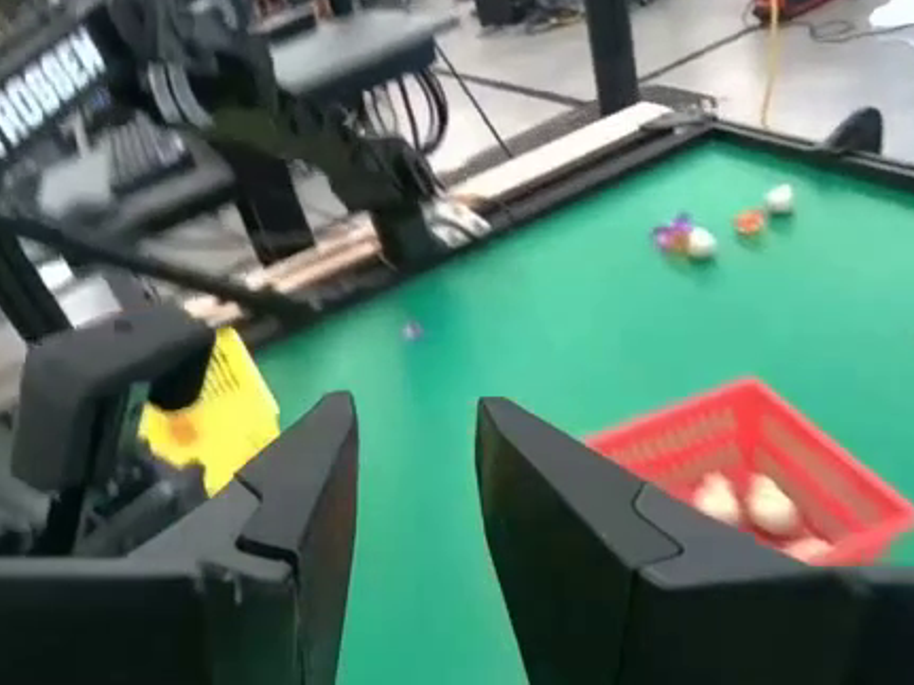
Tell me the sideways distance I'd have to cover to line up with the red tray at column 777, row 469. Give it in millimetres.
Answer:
218 mm to the right
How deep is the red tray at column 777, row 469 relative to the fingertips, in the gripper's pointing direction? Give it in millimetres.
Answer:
221 mm
